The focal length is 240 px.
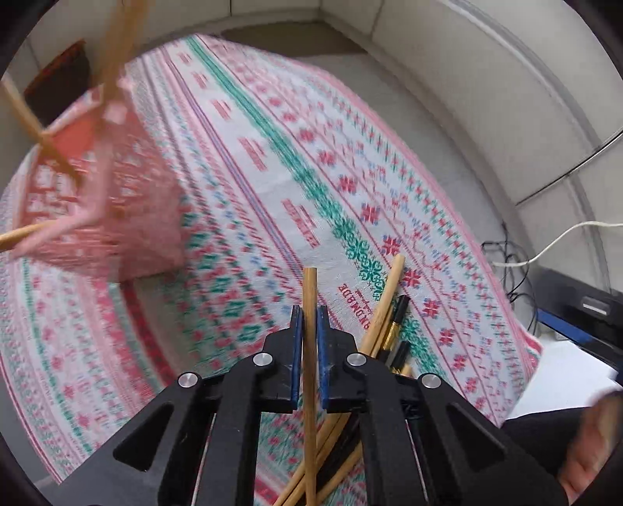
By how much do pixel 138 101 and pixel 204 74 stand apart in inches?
3.34

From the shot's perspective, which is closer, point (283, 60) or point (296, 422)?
point (296, 422)

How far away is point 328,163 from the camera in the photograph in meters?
0.185

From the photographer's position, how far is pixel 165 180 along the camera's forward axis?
0.414 feet

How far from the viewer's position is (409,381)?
0.070 metres

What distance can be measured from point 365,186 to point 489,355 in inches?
7.55

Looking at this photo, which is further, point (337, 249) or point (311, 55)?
point (311, 55)

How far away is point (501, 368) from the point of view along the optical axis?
0.518ft

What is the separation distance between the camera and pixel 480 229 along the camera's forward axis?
0.521 meters

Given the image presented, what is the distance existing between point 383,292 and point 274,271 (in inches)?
3.02

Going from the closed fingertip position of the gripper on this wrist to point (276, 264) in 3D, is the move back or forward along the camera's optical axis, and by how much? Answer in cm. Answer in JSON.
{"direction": "forward", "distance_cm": 2.7}

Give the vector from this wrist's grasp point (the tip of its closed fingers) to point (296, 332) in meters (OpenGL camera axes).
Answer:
(-0.006, 0.002, 0.034)

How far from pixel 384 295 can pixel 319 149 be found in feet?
0.419

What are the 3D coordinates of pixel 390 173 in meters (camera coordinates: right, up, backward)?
(0.068, 0.070, -0.192)

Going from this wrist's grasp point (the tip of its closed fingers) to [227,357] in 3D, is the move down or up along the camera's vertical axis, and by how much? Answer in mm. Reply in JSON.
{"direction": "down", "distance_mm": 32}

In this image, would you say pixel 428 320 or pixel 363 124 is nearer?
pixel 428 320

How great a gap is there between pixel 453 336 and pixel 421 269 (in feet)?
0.208

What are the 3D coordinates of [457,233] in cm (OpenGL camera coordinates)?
(13.1, 1.9, -18.6)

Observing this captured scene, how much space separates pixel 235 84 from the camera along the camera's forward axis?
20.3 cm

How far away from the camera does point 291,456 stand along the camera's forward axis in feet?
0.405

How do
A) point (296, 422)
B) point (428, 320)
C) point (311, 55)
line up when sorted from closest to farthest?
point (296, 422)
point (428, 320)
point (311, 55)

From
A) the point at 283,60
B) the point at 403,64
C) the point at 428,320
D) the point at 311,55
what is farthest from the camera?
the point at 311,55

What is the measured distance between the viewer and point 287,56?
23.91 inches

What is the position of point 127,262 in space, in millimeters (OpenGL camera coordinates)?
(-102, -5, -104)

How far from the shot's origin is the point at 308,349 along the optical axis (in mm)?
114

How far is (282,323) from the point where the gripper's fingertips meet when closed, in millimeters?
28

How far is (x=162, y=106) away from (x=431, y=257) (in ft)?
0.986
